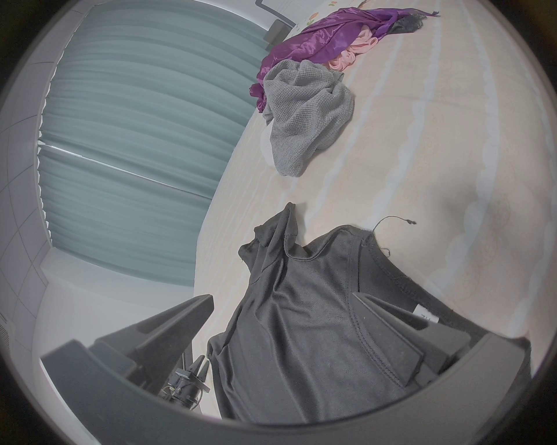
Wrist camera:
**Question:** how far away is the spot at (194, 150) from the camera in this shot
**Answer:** roughly 1.152 m

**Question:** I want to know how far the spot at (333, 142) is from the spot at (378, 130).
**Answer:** roughly 0.068 m

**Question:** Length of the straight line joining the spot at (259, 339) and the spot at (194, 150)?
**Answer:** roughly 1.448 m

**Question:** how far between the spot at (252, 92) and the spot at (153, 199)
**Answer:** roughly 1.539 m

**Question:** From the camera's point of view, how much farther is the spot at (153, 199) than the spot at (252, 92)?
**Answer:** roughly 0.966 m

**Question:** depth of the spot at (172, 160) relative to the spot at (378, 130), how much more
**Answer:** roughly 0.988 m

